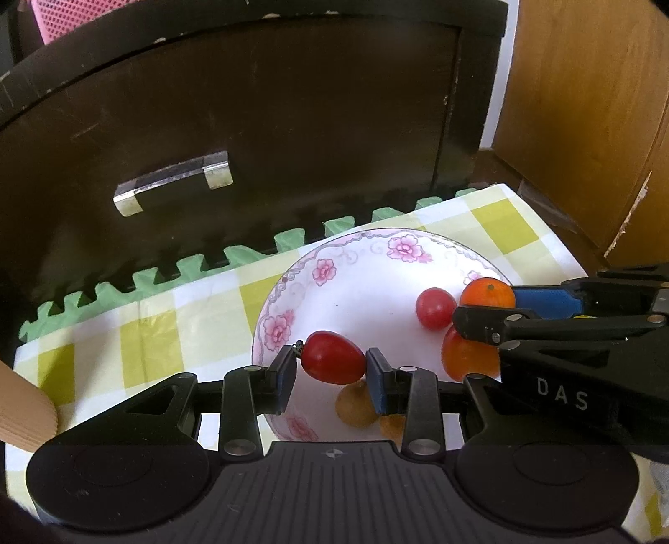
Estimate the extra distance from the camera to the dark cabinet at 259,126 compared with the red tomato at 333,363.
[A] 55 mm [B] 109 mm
[A] 55 mm
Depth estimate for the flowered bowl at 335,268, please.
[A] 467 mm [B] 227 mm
[B] 227 mm
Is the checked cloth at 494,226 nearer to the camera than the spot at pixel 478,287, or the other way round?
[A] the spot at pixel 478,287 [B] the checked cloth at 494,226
[A] the spot at pixel 478,287
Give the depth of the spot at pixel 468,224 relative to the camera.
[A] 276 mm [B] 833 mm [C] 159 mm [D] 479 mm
[A] 276 mm
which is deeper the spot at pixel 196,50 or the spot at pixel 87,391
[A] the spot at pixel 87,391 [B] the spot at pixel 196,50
[A] the spot at pixel 87,391
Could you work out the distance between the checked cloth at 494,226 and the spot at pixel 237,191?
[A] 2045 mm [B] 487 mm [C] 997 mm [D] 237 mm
[D] 237 mm
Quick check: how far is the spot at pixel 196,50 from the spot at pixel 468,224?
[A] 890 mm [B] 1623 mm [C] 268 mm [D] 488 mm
[C] 268 mm
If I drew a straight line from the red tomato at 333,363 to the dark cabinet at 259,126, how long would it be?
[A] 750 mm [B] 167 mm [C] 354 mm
[B] 167 mm
